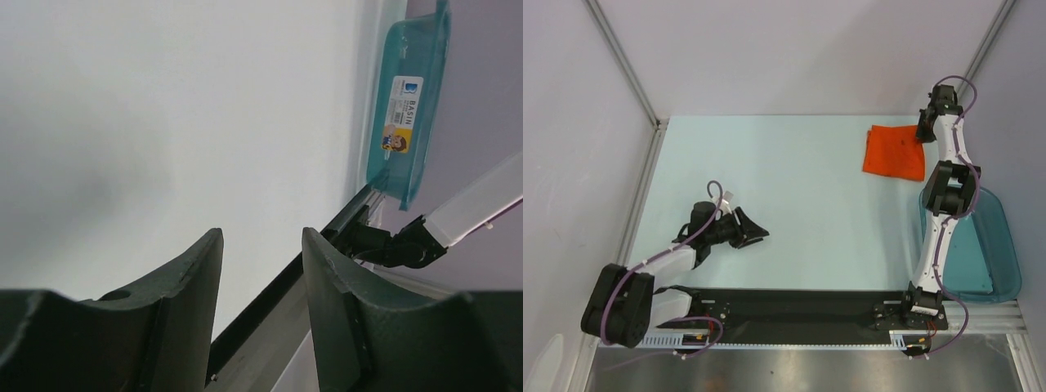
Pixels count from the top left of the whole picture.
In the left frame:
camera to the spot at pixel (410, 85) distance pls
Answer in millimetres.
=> ~530 millimetres
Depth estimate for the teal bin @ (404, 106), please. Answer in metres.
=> ~0.54 metres
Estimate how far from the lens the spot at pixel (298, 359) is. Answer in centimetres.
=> ~46 centimetres
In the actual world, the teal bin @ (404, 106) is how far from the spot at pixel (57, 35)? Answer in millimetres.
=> ~532 millimetres
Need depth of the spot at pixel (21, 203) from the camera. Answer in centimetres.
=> ~12 centimetres
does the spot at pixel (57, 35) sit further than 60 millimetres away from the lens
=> Yes
